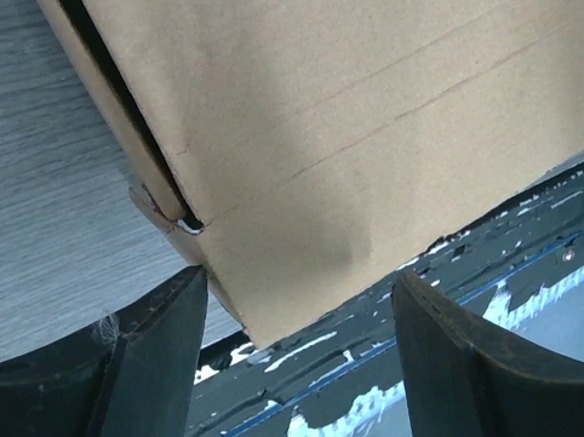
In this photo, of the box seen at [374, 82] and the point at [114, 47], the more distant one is the box seen at [374, 82].
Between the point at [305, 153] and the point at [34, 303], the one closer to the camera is the point at [305, 153].
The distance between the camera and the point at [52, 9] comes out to 10.2 centimetres.
